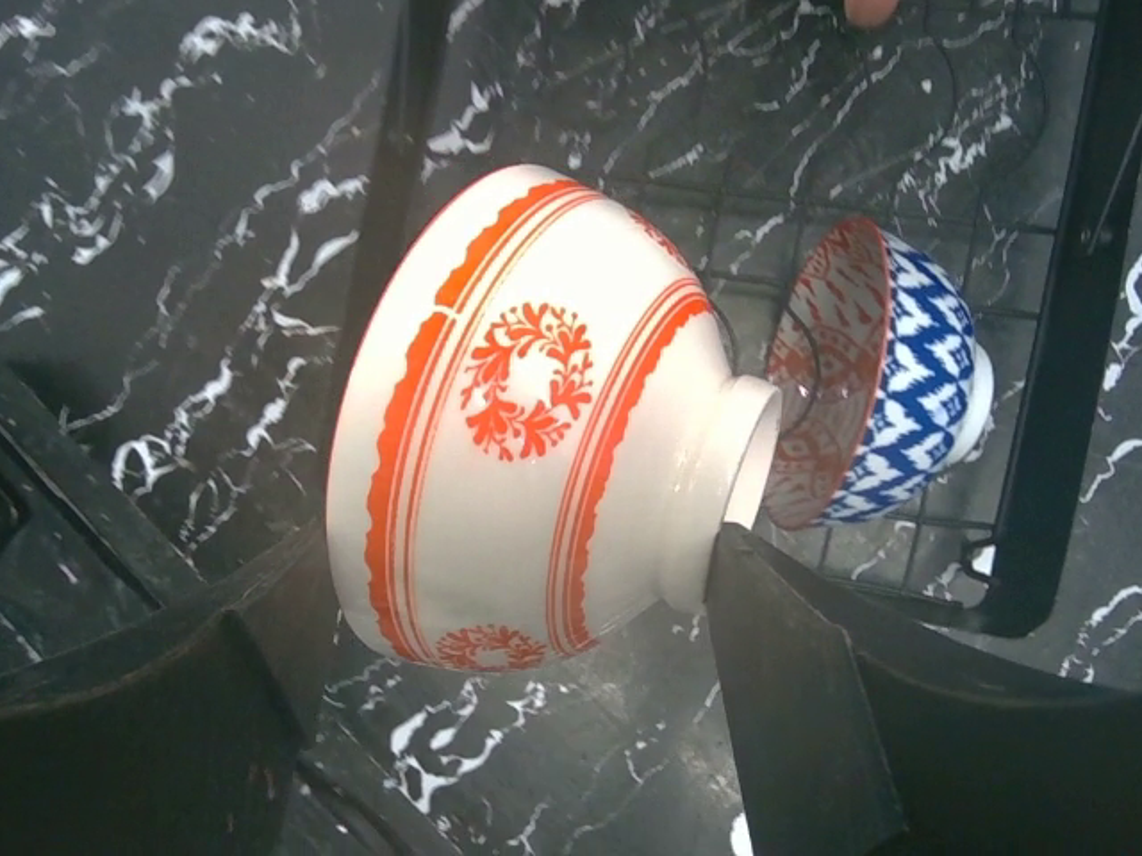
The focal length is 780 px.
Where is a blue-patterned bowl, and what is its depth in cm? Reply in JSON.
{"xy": [884, 423], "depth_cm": 23.7}
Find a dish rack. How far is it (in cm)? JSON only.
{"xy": [764, 123], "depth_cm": 35.8}
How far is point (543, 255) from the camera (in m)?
0.132
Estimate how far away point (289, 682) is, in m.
0.114
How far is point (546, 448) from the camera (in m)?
0.127
